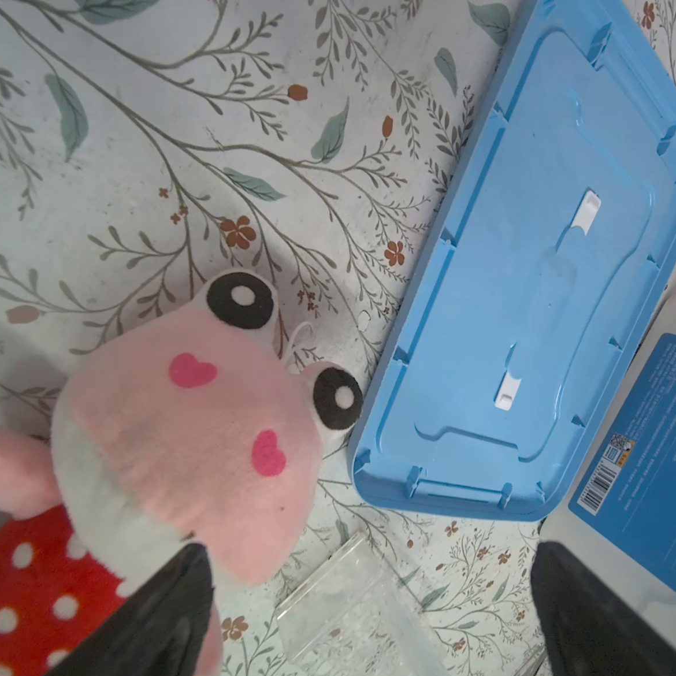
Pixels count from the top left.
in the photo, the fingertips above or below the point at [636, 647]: above
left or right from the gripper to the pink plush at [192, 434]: left
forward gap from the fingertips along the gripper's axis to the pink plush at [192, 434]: 4.3 centimeters
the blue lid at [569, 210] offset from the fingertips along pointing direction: 23.1 centimeters
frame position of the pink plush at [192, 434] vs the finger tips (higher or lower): higher
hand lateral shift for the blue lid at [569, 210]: right: 14.5 centimeters
